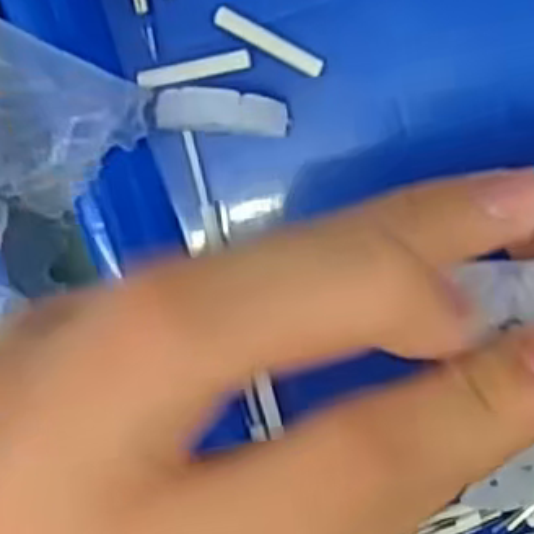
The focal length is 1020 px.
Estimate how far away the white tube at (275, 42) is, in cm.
29.9
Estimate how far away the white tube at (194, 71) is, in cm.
30.1
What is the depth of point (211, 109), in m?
0.29
